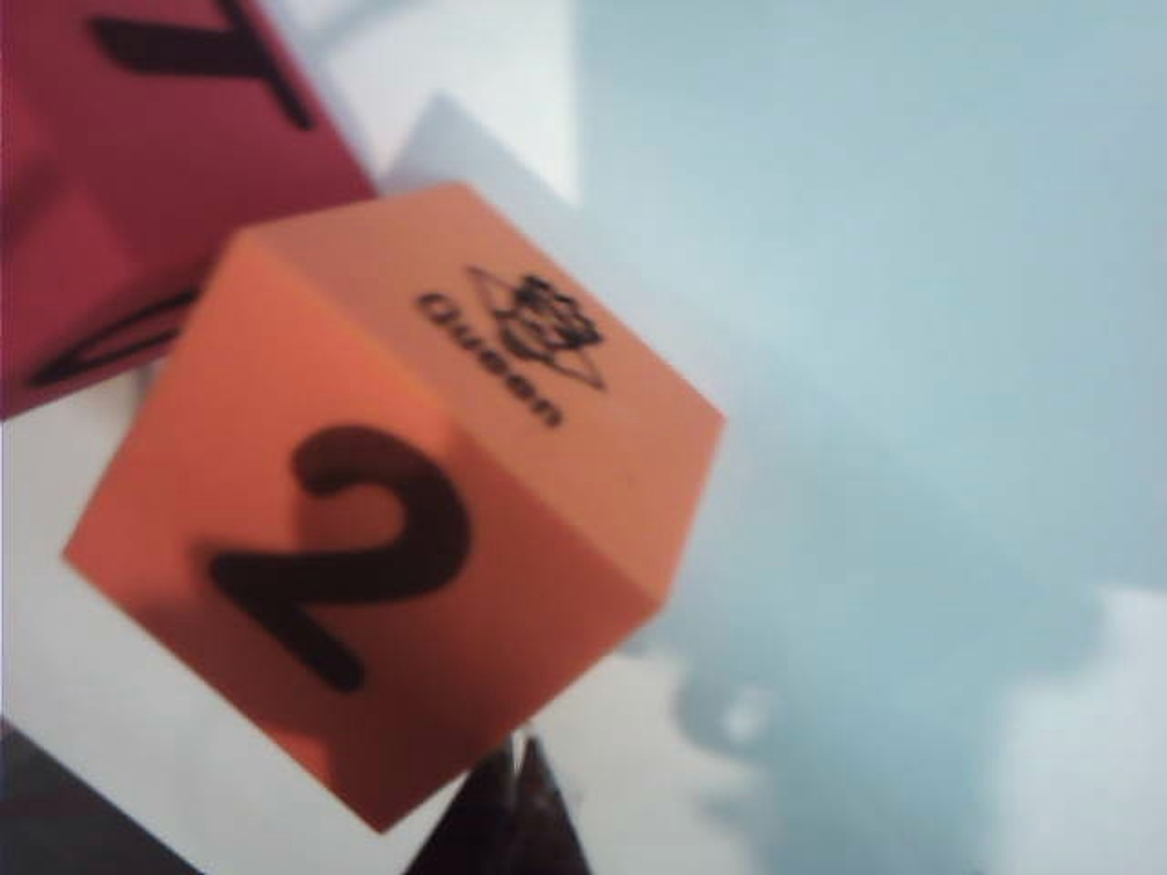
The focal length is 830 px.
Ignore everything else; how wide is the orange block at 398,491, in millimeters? Probably around 49 millimeters.
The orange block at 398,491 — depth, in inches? Estimated at 3 inches.
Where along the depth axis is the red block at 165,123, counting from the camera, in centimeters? Its depth is about 9 centimeters.
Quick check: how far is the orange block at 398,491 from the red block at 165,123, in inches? Roughly 2 inches.
